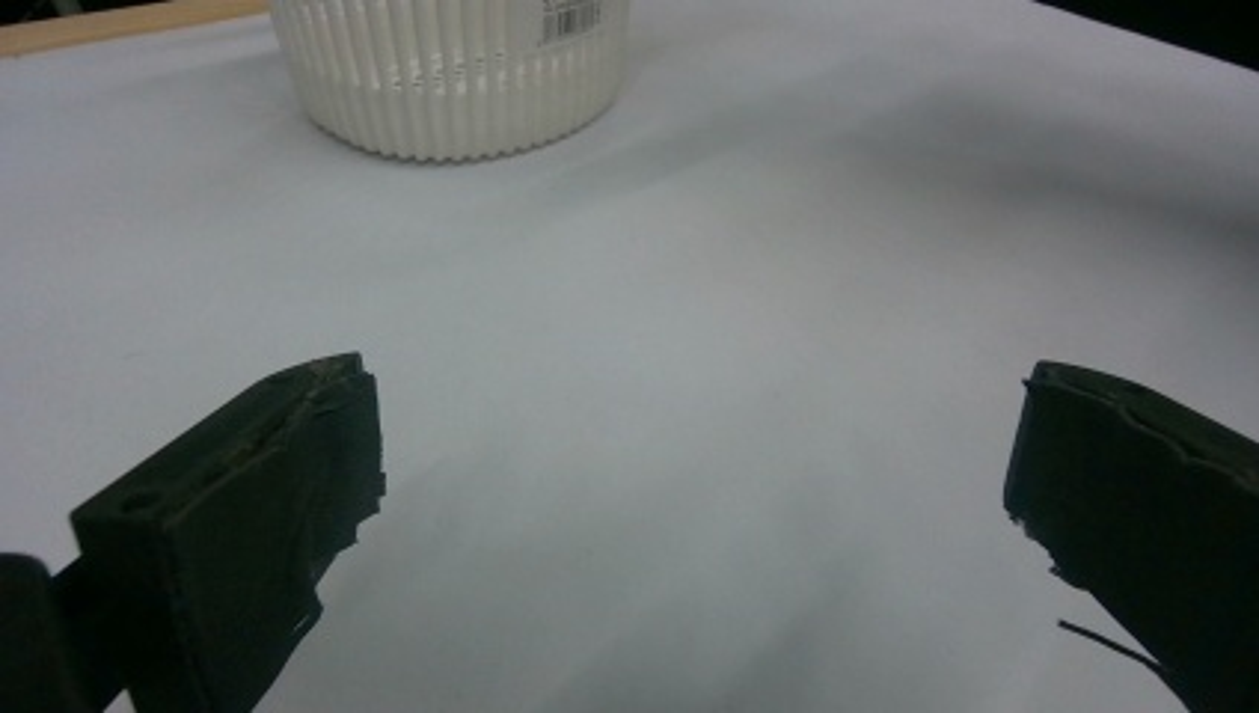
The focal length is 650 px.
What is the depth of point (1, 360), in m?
0.177
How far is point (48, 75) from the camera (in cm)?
28.4
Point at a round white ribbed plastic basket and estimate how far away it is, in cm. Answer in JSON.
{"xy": [446, 81], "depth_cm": 23.7}
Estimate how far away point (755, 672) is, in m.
0.141
